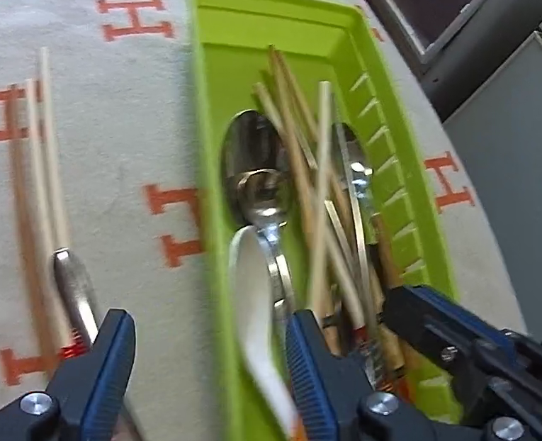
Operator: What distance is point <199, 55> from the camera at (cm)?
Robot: ~20.0 centimetres
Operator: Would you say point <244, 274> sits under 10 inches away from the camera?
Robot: yes
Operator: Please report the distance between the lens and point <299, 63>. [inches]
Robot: ~11.2 inches
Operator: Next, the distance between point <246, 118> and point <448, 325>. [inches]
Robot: ~5.4 inches
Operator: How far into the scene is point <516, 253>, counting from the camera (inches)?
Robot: ~24.5 inches
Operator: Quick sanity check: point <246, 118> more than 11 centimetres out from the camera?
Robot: yes
